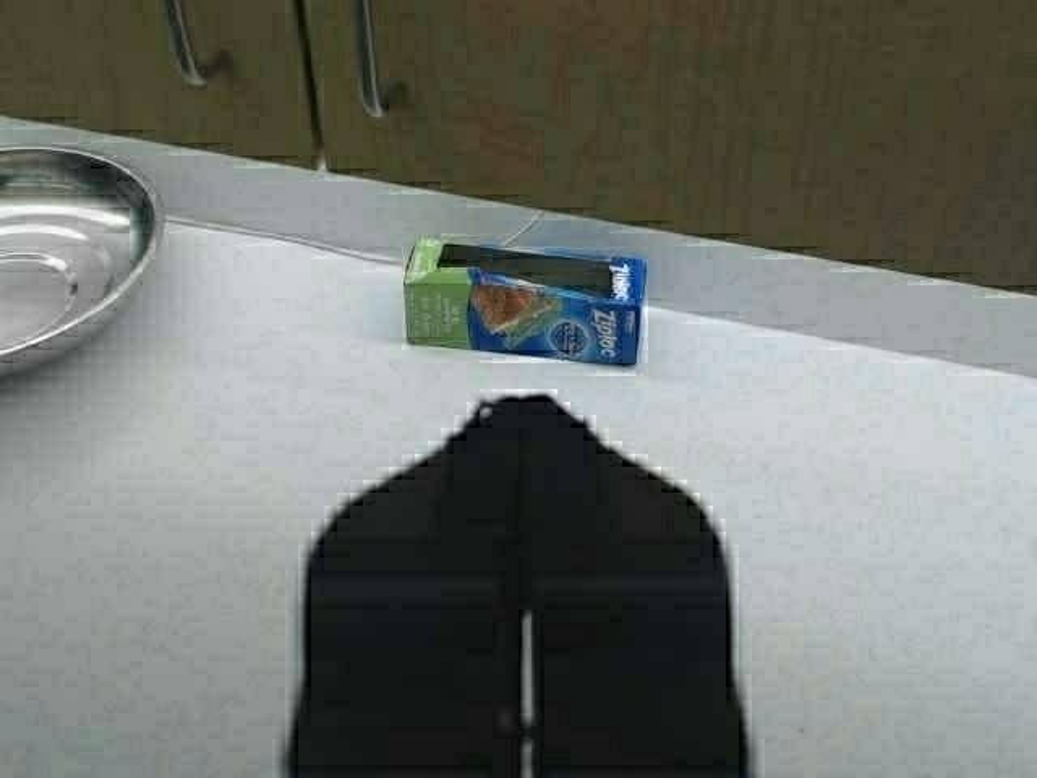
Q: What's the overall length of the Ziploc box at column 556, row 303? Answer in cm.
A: 16.7 centimetres
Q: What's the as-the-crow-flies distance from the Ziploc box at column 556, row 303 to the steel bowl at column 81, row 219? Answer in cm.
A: 39.3 centimetres
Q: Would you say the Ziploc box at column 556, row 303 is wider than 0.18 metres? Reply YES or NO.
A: NO
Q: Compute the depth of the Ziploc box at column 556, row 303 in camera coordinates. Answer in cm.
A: 73.6 centimetres
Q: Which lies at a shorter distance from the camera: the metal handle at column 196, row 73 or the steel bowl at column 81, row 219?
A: the metal handle
